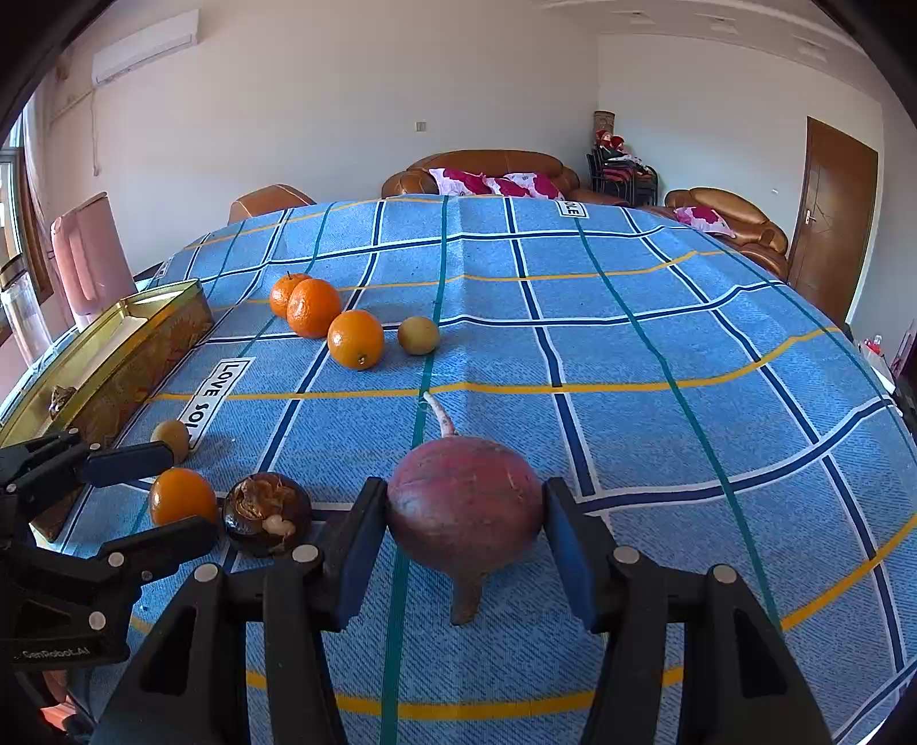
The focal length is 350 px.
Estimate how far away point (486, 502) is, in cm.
9.5
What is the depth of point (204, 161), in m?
1.470
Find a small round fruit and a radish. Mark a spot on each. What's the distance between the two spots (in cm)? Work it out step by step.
Small round fruit: pixel (355, 334), depth: about 20.4 cm
Radish: pixel (466, 510), depth: about 9.4 cm
Offset across the image: about 9.5 cm
Depth offset = 20.4 - 9.4 = 11.0 cm
Distance = sqrt(offset across the image^2 + depth offset^2) = sqrt(9.5^2 + 11.0^2) = 14.5 cm
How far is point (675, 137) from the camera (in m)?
2.535
